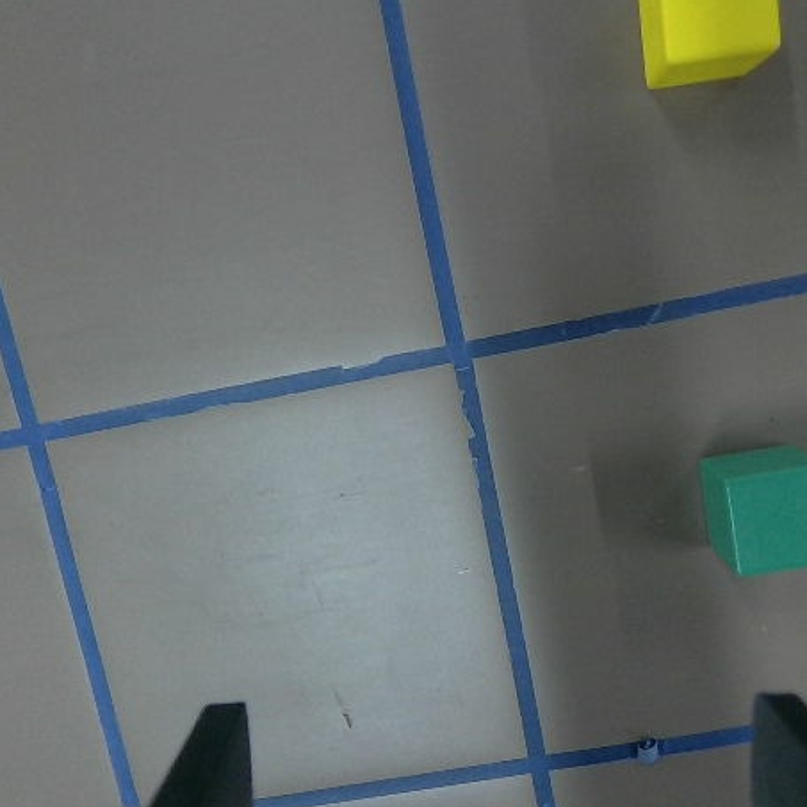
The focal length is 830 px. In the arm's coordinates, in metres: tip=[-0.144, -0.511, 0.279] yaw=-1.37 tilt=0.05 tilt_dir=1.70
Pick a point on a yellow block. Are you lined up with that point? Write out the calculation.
Yellow block: at (704, 34)
Where the gripper would land: (484, 468)
Error right in the picture ≈ 0.097 m
Error up in the picture ≈ 0.200 m
Picture right, in the arm's axes = (cos(yaw), sin(yaw)) = (cos(-1.37), sin(-1.37)) = (0.199, -0.980)
Picture up, in the arm's axes = (-sin(yaw), cos(yaw)) = (0.980, 0.199)
Move = error right × picture right + error up × picture up = 0.097 × (0.199, -0.980) + 0.200 × (0.980, 0.199) = (0.215, -0.055) m
New position = tip + move = (-0.144, -0.511) + (0.215, -0.055) = (0.071, -0.566) m
Length of the move = √(0.215² + (-0.055)²) = 0.222 m
Lined up (within 0.02 m)? 0.222 ≥ 0.02, so no
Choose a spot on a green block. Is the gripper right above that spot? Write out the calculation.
Green block: at (768, 497)
Where the gripper would land: (484, 468)
Error right in the picture ≈ 0.132 m
Error up in the picture ≈ -0.008 m
Picture right, in the arm's axes = (cos(yaw), sin(yaw)) = (cos(-1.37), sin(-1.37)) = (0.199, -0.980)
Picture up, in the arm's axes = (-sin(yaw), cos(yaw)) = (0.980, 0.199)
Move = error right × picture right + error up × picture up = 0.132 × (0.199, -0.980) + (-0.008) × (0.980, 0.199) = (0.018, -0.131) m
New position = tip + move = (-0.144, -0.511) + (0.018, -0.131) = (-0.126, -0.642) m
Length of the move = √(0.018² + (-0.131)²) = 0.132 m
Lined up (within 0.02 m)? 0.132 ≥ 0.02, so no
